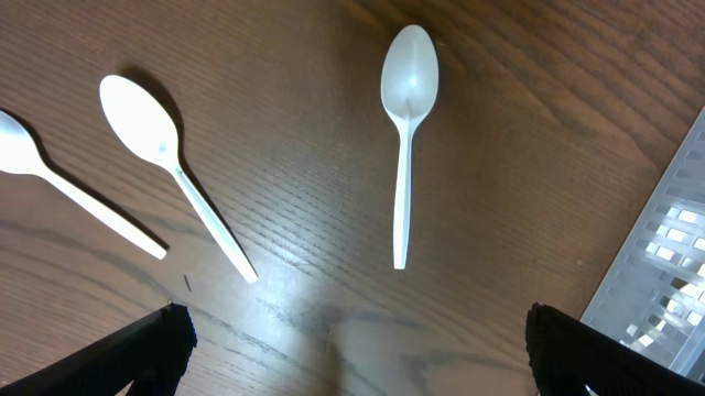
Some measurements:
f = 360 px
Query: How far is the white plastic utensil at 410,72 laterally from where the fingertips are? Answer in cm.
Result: 3.7 centimeters to the right
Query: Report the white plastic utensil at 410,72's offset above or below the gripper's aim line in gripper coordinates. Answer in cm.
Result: 4.4 centimeters up
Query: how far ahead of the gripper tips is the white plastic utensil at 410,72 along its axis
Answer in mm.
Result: 176 millimeters
